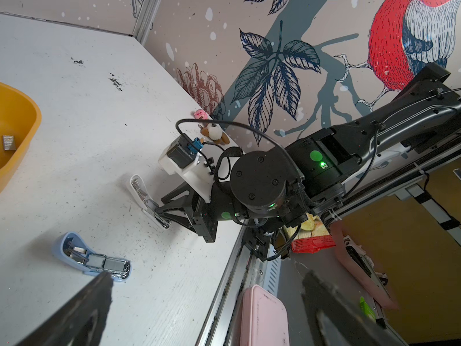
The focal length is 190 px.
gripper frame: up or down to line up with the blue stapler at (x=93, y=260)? down
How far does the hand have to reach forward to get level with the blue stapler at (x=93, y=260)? 4.6 inches
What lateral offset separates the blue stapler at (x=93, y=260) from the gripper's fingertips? left 5.7 inches
